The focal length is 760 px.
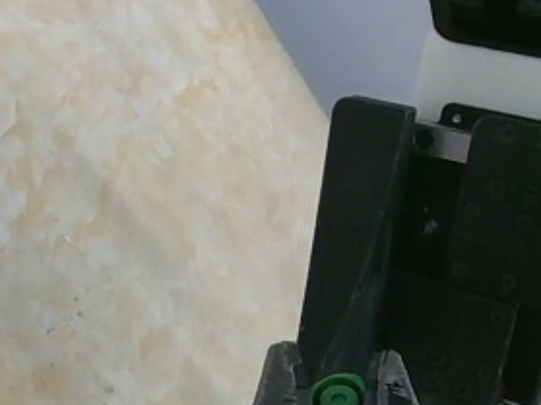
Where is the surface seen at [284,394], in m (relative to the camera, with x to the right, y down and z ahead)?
(0.002, 0.029, 0.113)

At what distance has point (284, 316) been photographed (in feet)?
1.69

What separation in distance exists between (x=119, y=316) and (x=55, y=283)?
0.133 feet

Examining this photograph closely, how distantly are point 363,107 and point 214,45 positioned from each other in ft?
1.22

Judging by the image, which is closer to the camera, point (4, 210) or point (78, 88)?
point (4, 210)

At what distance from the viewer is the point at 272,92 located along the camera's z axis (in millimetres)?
607

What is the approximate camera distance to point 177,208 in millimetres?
468

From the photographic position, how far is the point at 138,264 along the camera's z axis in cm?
42.5

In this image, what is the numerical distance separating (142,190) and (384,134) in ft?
0.88

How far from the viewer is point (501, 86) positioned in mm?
205

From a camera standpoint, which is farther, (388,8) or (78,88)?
(388,8)

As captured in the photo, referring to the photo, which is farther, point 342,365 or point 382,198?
point 382,198

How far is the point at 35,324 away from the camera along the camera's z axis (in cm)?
36.0

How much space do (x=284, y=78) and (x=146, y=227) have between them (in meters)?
0.23

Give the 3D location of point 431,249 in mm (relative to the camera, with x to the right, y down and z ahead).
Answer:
(44, 13, 204)

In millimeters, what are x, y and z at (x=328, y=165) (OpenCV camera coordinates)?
(16, -10, 210)

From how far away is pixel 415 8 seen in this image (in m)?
0.65

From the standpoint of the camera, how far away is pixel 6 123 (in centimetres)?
39.1

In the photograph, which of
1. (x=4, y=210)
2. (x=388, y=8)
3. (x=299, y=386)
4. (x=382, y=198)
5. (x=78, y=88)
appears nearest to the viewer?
(x=299, y=386)

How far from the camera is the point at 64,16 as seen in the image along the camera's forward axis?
451mm

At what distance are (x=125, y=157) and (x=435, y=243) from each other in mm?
278

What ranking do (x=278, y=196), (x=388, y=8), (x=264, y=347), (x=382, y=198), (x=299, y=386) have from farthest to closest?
(x=388, y=8), (x=278, y=196), (x=264, y=347), (x=382, y=198), (x=299, y=386)

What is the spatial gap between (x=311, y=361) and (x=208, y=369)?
261mm
